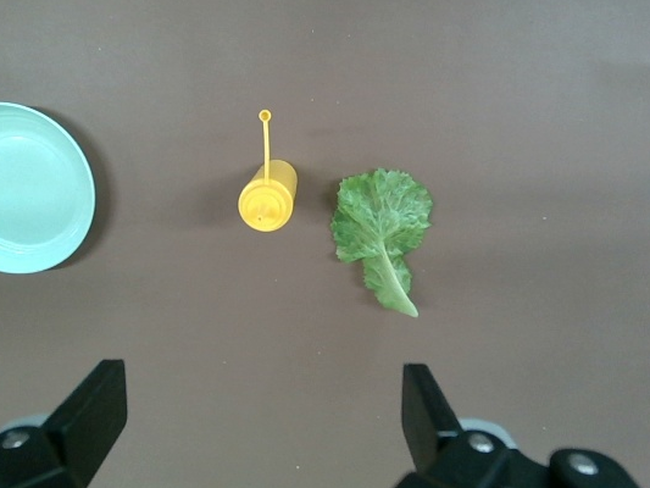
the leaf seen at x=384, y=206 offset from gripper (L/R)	Right by 4.4 inches.
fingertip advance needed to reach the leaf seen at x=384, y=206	14.7 inches.
